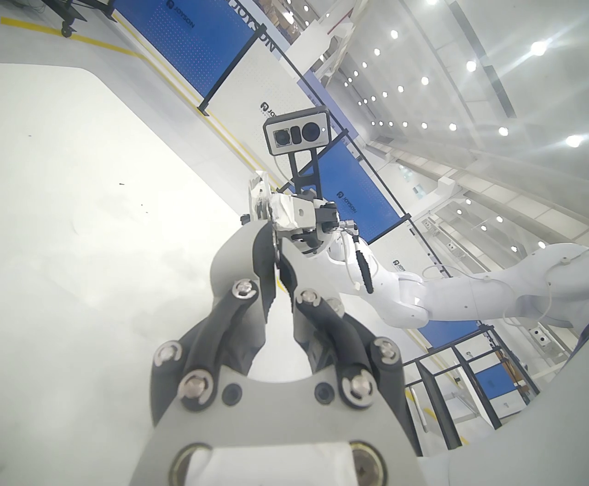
What depth does the camera see the spot at pixel (266, 123) at in m? 0.216
Range to the spot at pixel (394, 71) in m? 5.076
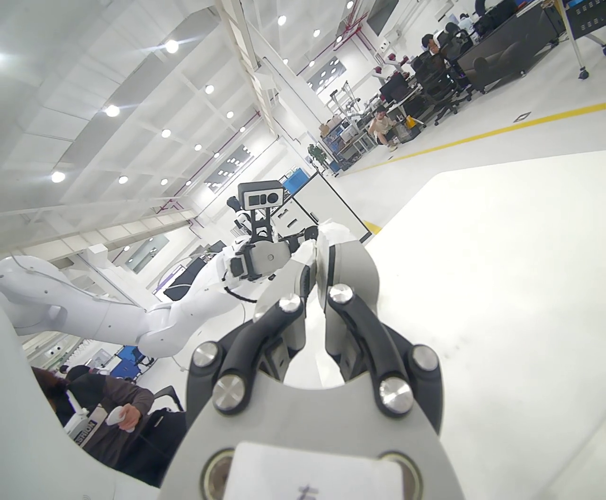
What depth does the camera see the spot at pixel (386, 403) at in m? 0.052
Range to the spot at pixel (342, 271) in m? 0.097
